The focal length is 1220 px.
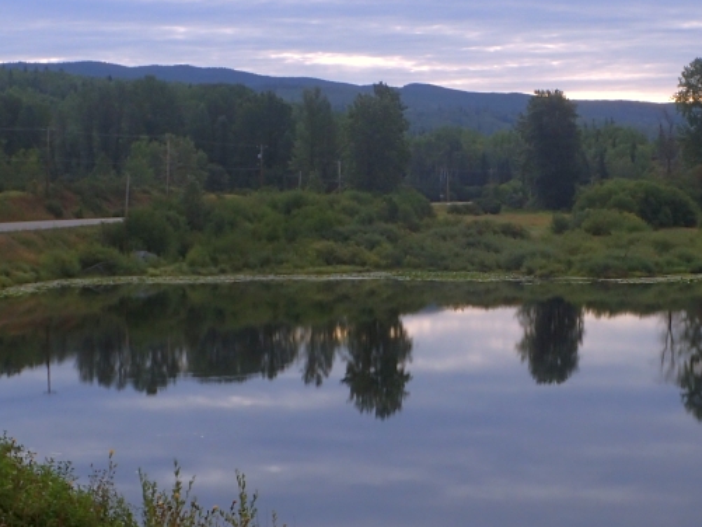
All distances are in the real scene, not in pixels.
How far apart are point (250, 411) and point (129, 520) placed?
762 cm

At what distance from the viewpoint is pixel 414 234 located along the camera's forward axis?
45808 mm

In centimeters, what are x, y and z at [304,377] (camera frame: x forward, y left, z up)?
(1964, 73, -182)

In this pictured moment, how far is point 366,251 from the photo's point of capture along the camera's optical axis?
4298 cm

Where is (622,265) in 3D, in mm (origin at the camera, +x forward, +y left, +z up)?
(38988, -8824, -70)

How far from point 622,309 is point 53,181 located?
3988 centimetres

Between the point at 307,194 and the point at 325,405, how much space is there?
33.9 meters

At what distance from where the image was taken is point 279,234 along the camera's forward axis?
44.1 m

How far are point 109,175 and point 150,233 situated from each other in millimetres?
31805

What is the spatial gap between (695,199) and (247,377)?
41.7m

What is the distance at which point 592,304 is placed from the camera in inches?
1191

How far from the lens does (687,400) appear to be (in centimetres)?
1698

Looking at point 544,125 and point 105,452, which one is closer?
point 105,452

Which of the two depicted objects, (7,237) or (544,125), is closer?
(7,237)

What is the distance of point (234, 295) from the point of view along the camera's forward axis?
109ft

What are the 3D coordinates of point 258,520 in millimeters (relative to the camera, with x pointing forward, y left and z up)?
(11057, 820, -2302)

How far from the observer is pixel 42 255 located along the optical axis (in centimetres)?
3813

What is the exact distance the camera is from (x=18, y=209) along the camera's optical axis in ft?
175

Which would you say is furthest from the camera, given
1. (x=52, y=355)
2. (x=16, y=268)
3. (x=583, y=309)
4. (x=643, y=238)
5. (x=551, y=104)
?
(x=551, y=104)

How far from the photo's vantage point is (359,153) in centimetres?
7112

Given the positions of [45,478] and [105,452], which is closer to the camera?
[45,478]

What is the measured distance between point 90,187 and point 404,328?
39279 mm

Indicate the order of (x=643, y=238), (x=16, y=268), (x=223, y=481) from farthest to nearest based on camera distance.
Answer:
(x=643, y=238) → (x=16, y=268) → (x=223, y=481)
